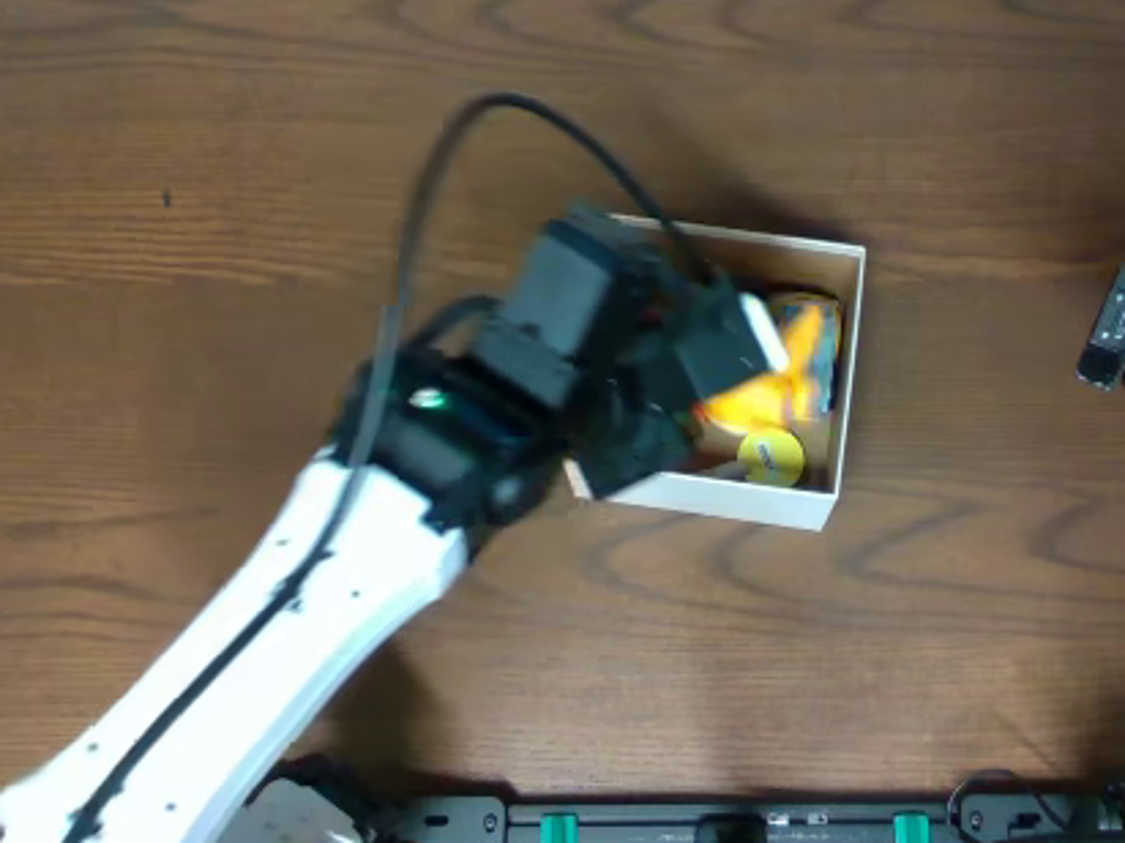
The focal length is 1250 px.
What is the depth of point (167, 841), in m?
0.406
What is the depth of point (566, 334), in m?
0.525
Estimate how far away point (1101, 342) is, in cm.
66.2
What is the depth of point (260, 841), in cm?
60.7
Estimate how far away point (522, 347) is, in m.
0.532
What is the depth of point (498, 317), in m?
0.534
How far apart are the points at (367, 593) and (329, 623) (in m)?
0.017
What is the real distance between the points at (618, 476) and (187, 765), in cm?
28.7
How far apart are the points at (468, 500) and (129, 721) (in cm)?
13.7
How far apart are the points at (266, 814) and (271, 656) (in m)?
0.252
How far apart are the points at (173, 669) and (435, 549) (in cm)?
9.8
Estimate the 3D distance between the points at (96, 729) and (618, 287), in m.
0.260
